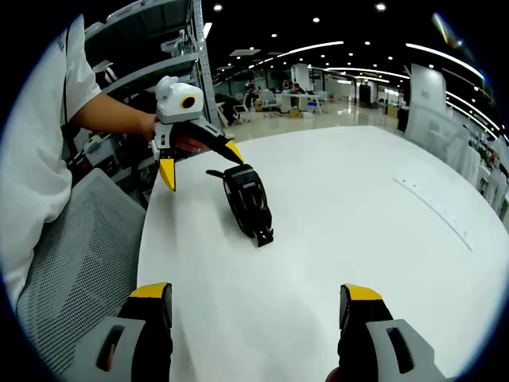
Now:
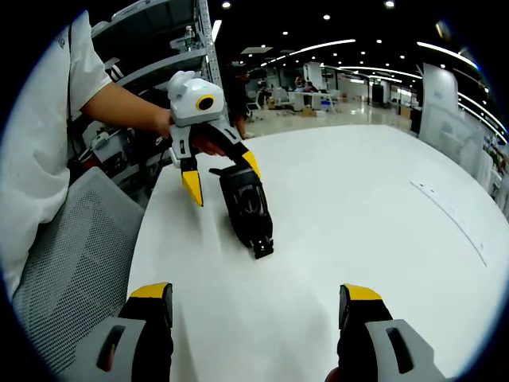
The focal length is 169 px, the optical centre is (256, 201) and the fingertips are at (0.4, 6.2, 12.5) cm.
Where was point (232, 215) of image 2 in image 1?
[235, 210]
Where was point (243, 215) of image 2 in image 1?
[248, 208]
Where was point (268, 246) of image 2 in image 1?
[269, 235]
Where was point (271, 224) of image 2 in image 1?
[270, 216]
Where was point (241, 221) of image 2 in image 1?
[246, 215]
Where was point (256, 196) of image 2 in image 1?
[258, 192]
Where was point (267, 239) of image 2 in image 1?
[267, 229]
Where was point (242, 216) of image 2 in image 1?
[247, 209]
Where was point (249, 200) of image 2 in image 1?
[252, 195]
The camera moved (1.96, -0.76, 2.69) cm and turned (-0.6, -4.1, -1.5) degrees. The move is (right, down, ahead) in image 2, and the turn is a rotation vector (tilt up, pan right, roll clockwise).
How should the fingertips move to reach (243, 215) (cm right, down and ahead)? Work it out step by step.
Match in image 1: (248, 208)
Lens distortion: small
Without the rotation = (248, 208) rotated by (0.6, 4.1, 1.5) degrees = (260, 206)
Parallax in x = 260 - 243 = 17 px
Pixels from centre = 260 - 256 = 4 px
Depth = (focal length × move right - pixels from centre × move ahead) / parallax = (169 × 1.96 - 4 × 2.69) / 17 = (331.24 - 10.76) / 17 = 320.48 / 17 = 18.9 cm
Right of the camera = (x - centre x) × depth / focal length = (243 - 256) × 18.9 / 169 = -1.5 cm
Down from the camera = (y - centre y) × depth / focal length = (215 - 201) × 18.9 / 169 = 1.6 cm
Offset = (right, down, depth) - fingertips = (-1.5, 1.6, 18.9) - (0.4, 6.2, 12.5) = (-1.9, -4.6, 6.4) cm
Between the fingers? no
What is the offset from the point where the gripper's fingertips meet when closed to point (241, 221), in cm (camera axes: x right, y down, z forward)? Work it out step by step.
Match in image 1: (246, 215)
Lens distortion: small
Without the rotation = (246, 215) rotated by (0.6, 4.1, 1.5) degrees = (258, 213)
Parallax in x = 258 - 241 = 17 px
Pixels from centre = 258 - 256 = 2 px
Depth = (focal length × move right - pixels from centre × move ahead) / parallax = (169 × 1.96 - 2 × 2.69) / 17 = (331.24 - 5.38) / 17 = 325.86 / 17 = 19.2 cm
Right of the camera = (x - centre x) × depth / focal length = (241 - 256) × 19.2 / 169 = -1.7 cm
Down from the camera = (y - centre y) × depth / focal length = (221 - 201) × 19.2 / 169 = 2.3 cm
Offset = (right, down, depth) - fingertips = (-1.7, 2.3, 19.2) - (0.4, 6.2, 12.5) = (-2.1, -3.9, 6.7) cm
Between the fingers? no
